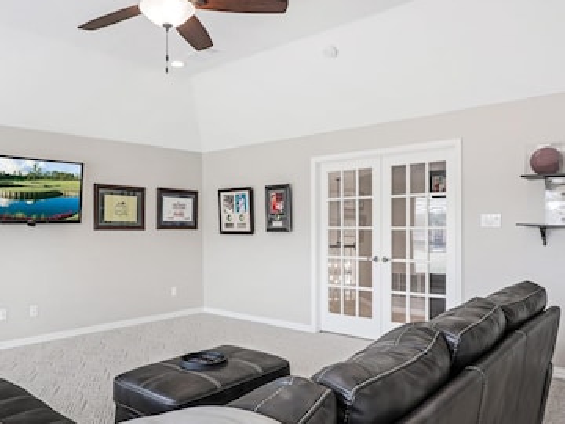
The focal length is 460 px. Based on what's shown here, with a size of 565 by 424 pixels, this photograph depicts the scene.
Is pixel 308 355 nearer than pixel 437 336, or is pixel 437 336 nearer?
pixel 437 336

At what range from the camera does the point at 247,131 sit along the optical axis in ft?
19.7

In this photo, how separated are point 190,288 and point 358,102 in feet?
11.1

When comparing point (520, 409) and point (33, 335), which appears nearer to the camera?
point (520, 409)

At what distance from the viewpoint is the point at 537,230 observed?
4.12 m

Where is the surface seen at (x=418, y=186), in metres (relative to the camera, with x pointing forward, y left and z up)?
(4.84, -1.37, 0.25)

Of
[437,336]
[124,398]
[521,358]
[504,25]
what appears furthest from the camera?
[504,25]

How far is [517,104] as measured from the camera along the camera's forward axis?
423 centimetres

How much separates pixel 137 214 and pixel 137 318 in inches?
52.2

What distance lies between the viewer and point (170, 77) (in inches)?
213

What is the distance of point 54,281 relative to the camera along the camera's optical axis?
16.3ft

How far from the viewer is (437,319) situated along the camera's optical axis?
1783mm

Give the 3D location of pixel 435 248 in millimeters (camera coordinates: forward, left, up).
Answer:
(4708, -1507, -377)

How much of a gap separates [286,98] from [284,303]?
247cm

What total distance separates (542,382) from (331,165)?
341cm

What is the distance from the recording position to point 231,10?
9.73 feet

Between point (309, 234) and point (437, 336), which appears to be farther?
point (309, 234)

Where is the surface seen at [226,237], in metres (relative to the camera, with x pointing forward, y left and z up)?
(6.38, 0.79, -0.37)

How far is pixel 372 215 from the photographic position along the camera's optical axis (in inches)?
202

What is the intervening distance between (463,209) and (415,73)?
1.36m

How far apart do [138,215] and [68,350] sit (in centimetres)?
193

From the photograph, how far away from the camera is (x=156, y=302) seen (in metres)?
5.97

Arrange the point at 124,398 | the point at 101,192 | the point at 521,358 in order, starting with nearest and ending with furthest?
1. the point at 521,358
2. the point at 124,398
3. the point at 101,192
